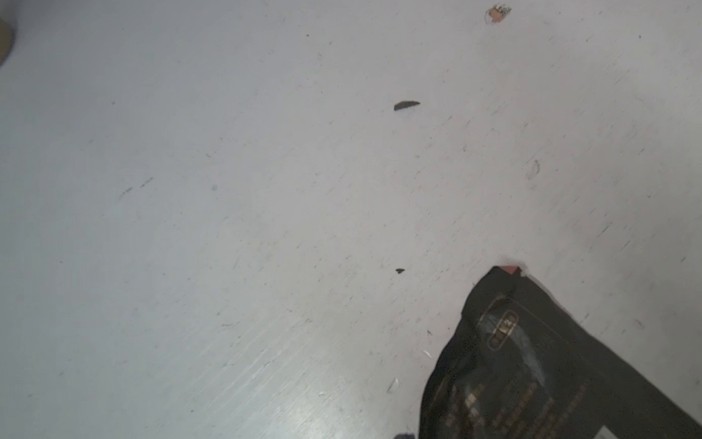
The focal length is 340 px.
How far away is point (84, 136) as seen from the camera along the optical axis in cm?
19.8

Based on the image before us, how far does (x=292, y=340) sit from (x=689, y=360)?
13.9 centimetres

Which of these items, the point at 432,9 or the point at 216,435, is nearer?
the point at 216,435

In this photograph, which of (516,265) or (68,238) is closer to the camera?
(516,265)

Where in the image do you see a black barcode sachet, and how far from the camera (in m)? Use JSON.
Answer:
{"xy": [569, 405], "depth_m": 0.091}

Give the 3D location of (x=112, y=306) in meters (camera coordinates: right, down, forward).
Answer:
(-0.094, 0.034, 0.161)

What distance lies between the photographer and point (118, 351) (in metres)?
0.153

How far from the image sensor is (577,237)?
11.3 centimetres

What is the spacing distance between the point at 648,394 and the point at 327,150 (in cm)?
14.7

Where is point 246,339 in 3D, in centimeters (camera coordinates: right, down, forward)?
(-3.8, 4.4, 13.9)

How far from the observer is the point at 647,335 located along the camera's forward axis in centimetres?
9.5

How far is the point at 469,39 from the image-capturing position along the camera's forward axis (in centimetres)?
15.5

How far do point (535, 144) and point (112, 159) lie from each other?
192 millimetres

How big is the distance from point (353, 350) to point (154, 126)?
140 mm

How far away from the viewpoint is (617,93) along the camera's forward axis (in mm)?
126

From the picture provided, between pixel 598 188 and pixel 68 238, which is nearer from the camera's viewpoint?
pixel 598 188

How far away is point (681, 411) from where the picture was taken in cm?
8.5

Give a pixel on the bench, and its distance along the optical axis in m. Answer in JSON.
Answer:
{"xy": [175, 245], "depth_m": 0.162}

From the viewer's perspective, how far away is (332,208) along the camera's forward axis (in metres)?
0.146
